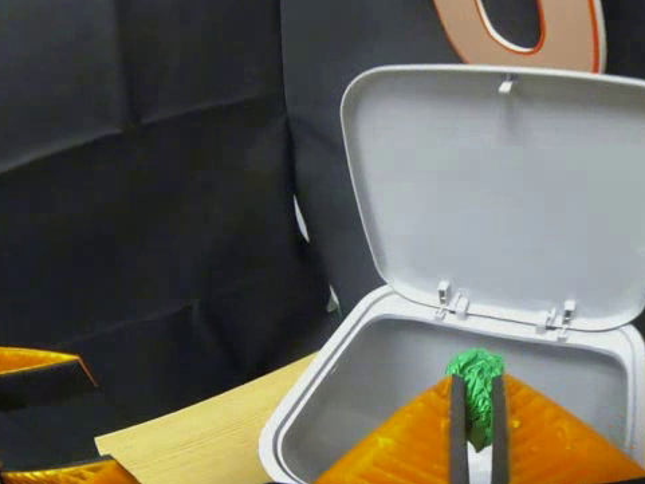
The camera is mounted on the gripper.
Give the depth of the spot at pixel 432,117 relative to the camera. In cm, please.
21.2cm

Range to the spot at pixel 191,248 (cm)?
81.4cm

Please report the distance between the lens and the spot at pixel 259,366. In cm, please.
99.4cm

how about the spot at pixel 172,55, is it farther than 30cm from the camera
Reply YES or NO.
YES

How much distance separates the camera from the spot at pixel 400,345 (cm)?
34.1cm

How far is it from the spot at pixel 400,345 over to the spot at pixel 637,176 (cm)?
23.8cm

